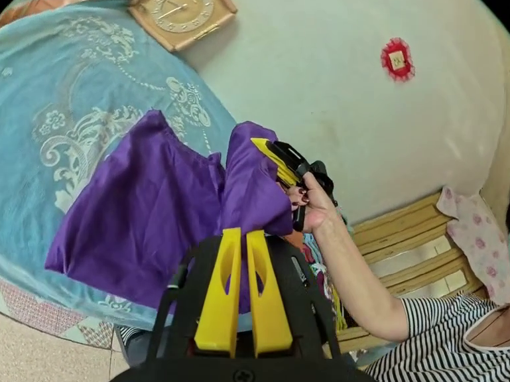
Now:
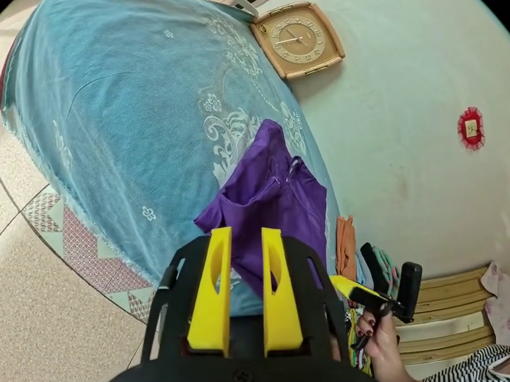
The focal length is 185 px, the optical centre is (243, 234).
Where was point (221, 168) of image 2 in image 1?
[65, 193]
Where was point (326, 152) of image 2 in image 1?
[239, 115]
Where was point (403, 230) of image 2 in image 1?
[342, 175]
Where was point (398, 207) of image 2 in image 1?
[331, 153]
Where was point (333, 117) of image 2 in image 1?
[238, 76]
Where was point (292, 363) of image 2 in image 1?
on the gripper
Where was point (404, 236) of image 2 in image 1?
[345, 180]
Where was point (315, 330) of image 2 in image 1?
on the gripper
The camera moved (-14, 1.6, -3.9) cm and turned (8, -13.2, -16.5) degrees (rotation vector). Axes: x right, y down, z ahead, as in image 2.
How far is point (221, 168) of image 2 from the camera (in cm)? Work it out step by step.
Match in image 1: (65, 193)
Lens distortion: too large to triangulate
Depth by eye ≈ 27.8 cm
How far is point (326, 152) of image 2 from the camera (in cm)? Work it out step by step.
Match in image 1: (239, 115)
Lens distortion: too large to triangulate
Depth by eye ≈ 102.1 cm
